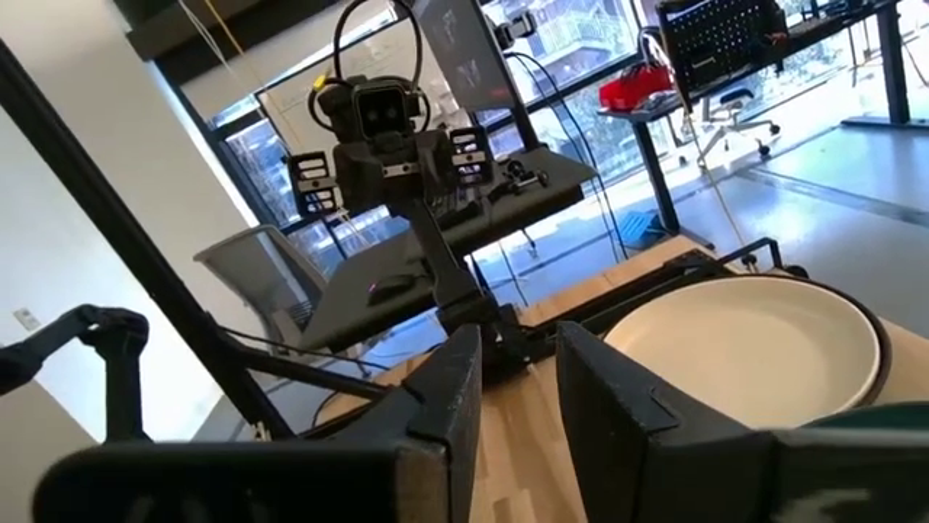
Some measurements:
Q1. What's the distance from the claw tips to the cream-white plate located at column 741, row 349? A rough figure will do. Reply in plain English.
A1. approx 33 cm

